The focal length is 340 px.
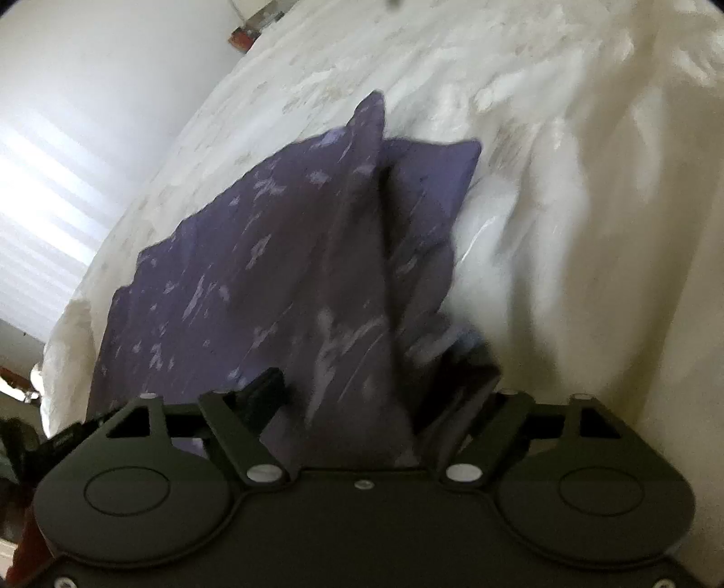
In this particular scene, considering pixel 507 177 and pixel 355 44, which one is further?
pixel 355 44

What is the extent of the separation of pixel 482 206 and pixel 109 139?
5.648 ft

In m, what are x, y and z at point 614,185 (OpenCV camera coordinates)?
(0.114, -0.055, 0.120)

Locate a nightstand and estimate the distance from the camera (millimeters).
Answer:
(246,32), 1187 millimeters

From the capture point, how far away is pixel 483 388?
115mm

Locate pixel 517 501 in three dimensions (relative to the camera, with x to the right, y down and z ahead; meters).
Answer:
(0.026, 0.035, 0.047)

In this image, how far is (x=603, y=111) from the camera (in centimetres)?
13.3

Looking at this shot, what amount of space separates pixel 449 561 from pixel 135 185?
5.874 ft

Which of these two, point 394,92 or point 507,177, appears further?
point 394,92

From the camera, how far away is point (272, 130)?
387 mm

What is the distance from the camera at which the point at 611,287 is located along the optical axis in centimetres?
11.1

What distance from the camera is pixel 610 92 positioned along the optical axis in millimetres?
132

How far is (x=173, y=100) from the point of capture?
4.031 feet

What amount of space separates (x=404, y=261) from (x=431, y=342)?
0.04 m

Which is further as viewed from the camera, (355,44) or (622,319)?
(355,44)

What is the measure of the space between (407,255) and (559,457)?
10.5cm

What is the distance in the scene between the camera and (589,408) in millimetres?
76

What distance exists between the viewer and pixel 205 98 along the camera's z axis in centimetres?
134.0
